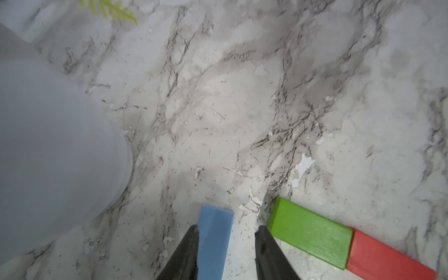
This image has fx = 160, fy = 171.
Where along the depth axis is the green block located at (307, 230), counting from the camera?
Approximately 12.6 cm.
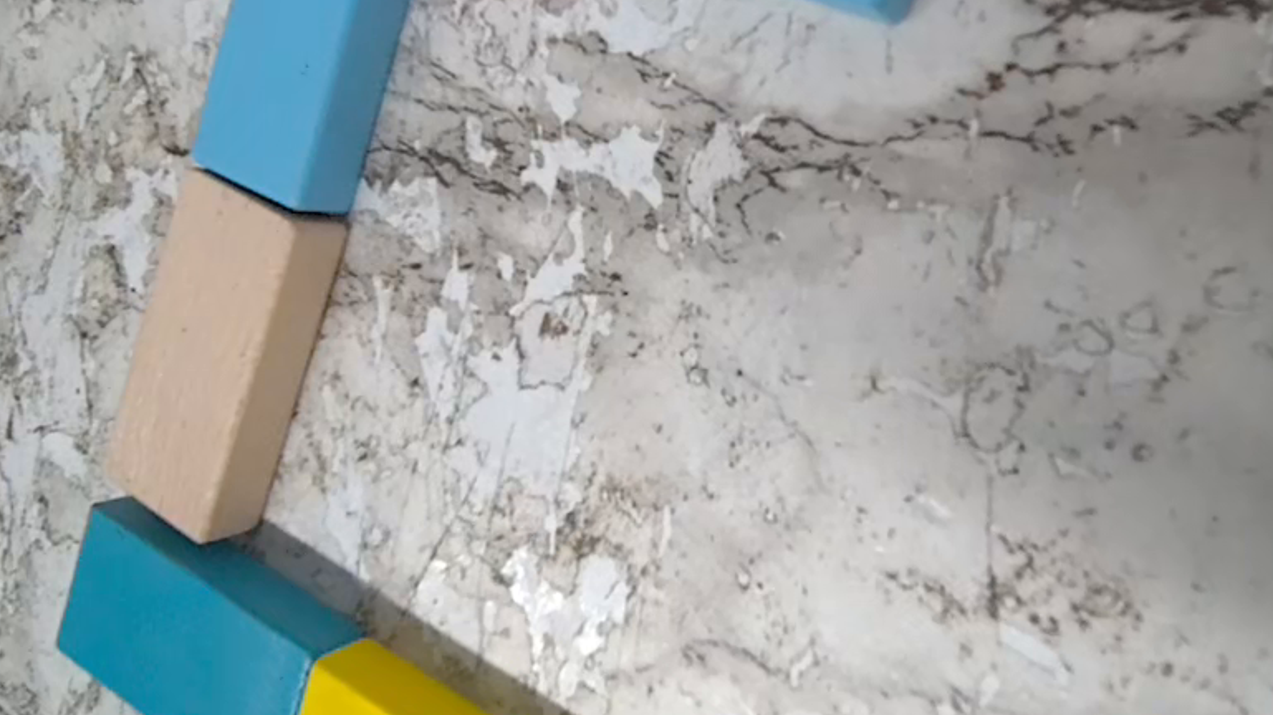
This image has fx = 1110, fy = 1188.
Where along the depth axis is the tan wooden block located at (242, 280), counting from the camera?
Approximately 20.1 cm.
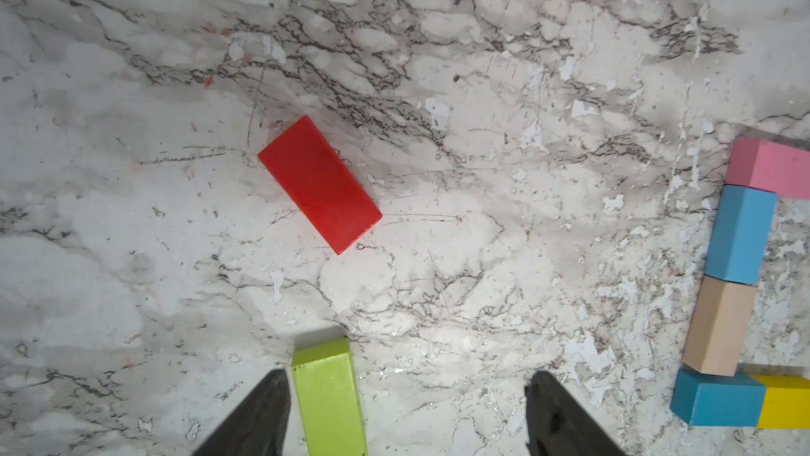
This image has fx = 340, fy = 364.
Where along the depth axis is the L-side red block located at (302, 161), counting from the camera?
Approximately 16.3 cm.
